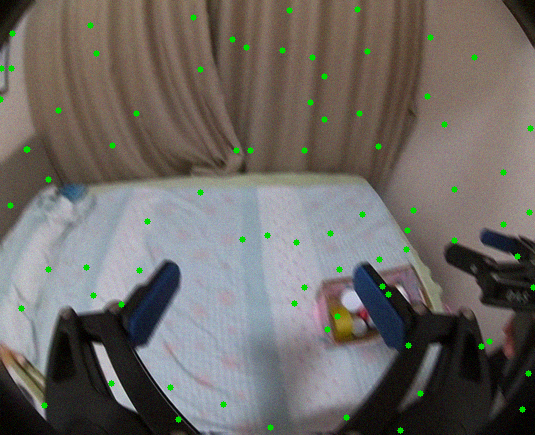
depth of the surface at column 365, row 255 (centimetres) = 63.6
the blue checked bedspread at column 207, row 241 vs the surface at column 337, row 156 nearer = blue checked bedspread at column 207, row 241
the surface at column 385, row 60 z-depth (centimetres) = 63.0
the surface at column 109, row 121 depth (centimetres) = 71.4
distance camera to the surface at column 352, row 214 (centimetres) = 78.1
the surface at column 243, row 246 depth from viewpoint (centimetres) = 65.6
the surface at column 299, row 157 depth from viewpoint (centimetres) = 98.4
